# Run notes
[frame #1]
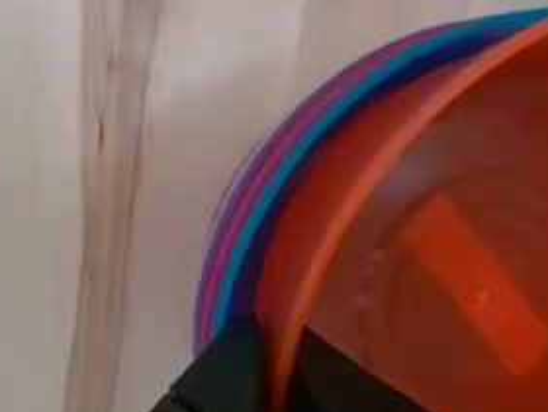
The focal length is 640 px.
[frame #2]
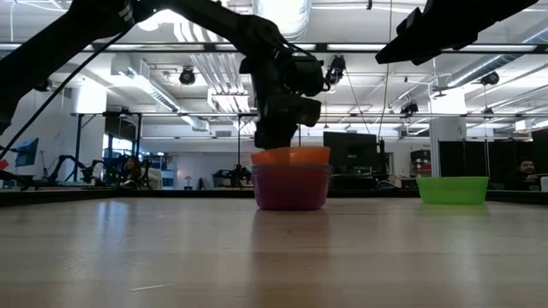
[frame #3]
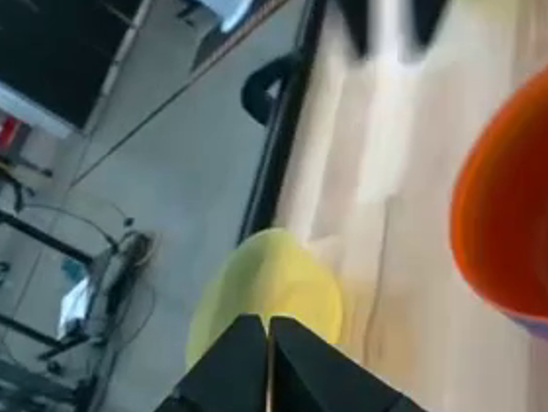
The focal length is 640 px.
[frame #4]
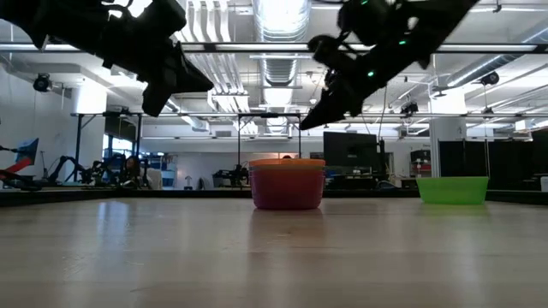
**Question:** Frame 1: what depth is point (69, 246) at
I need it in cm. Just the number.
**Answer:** 15.8

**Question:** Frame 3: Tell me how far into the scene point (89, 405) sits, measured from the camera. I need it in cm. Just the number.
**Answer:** 319.6

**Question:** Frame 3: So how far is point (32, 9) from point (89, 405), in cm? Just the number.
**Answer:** 303.8

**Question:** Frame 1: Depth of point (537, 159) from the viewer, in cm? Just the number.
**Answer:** 13.6

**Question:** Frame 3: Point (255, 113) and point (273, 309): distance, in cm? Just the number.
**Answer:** 26.8

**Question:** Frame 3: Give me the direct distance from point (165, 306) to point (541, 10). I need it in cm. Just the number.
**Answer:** 282.0

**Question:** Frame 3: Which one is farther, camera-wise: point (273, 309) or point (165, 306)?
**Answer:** point (165, 306)

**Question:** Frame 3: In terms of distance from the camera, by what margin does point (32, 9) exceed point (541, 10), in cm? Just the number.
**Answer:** 424.5

